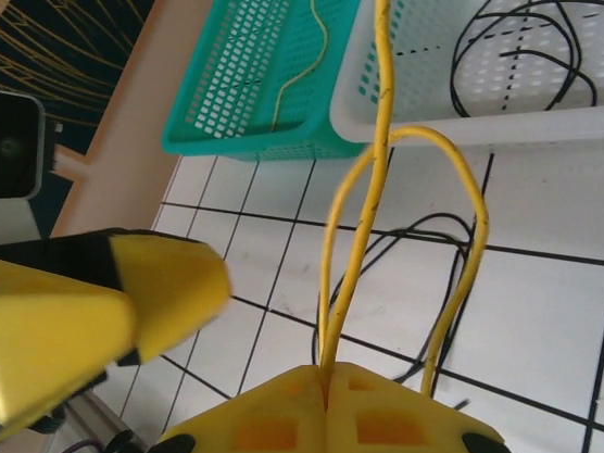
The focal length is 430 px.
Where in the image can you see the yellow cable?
(377, 150)

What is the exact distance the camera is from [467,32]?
1.317ft

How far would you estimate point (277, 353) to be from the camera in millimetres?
427

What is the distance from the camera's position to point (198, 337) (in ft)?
1.700

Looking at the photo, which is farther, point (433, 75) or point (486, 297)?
point (433, 75)

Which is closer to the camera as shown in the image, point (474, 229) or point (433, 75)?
point (474, 229)

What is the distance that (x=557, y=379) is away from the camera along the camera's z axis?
267 mm

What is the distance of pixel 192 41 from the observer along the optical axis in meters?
0.775

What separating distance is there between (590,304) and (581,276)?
19 mm

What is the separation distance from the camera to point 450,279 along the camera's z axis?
332 millimetres

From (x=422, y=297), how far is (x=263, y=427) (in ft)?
0.974

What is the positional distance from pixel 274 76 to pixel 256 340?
35.3 cm

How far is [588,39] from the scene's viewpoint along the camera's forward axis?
324 mm

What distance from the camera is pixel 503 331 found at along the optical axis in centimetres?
29.8

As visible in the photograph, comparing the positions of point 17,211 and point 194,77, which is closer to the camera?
point 17,211

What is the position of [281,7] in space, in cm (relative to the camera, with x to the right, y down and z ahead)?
(-2.8, -31.1, 61.0)

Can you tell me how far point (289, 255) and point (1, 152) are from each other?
0.318m

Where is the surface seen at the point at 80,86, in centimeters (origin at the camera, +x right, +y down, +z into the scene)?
(-33.5, -21.3, 65.8)
